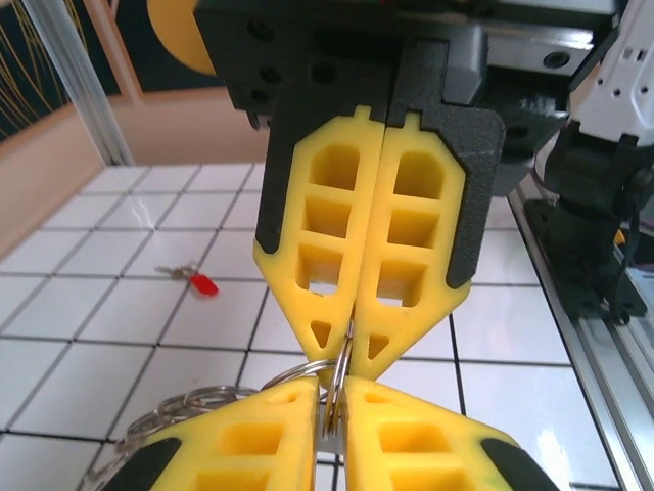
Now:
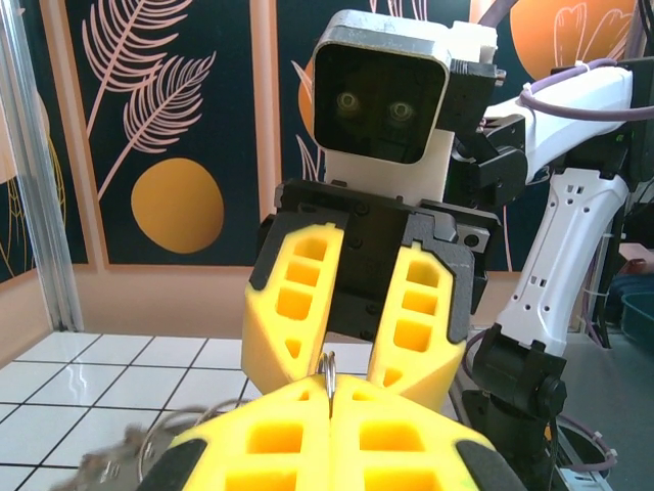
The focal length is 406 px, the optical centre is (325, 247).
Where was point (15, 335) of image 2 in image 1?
[73, 171]
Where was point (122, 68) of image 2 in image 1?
out of view
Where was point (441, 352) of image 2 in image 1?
moved
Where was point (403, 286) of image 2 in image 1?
moved
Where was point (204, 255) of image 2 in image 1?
hidden
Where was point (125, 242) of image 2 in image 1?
[154, 67]
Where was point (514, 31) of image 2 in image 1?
out of view
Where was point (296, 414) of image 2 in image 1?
on the gripper
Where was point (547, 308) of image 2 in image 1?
[644, 89]
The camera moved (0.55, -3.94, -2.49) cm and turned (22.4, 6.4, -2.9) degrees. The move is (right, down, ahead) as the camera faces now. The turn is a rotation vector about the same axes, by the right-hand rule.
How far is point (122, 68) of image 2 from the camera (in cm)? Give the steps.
In image 1: out of view, so can't triangulate
Estimated depth ≈ 68.8 cm
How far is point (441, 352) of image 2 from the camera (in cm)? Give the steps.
In image 1: it moved, so can't triangulate
Estimated depth ≈ 11.7 cm
